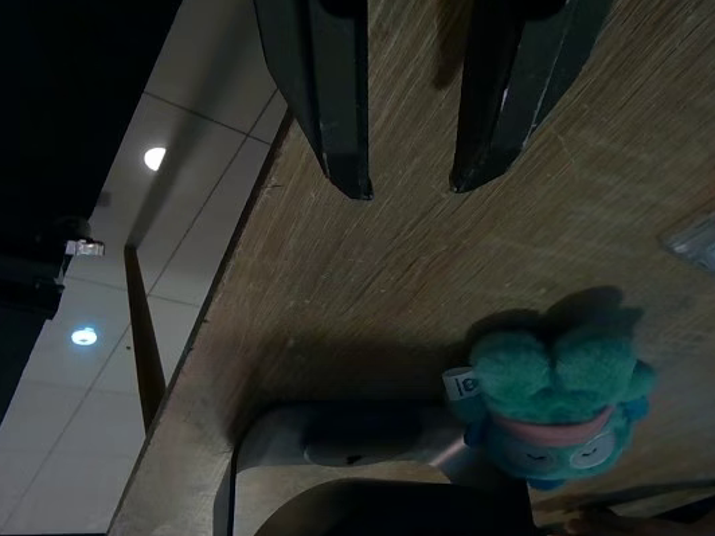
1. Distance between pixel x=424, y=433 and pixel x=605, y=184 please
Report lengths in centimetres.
approx. 16.6 centimetres
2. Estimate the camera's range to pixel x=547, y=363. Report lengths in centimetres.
approx. 22.8 centimetres
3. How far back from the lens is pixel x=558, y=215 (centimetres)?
approx. 18.2 centimetres
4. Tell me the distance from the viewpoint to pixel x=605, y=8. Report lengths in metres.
approx. 0.068 metres
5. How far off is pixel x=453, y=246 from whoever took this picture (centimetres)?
approx. 18.8 centimetres
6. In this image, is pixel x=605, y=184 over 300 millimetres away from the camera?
no
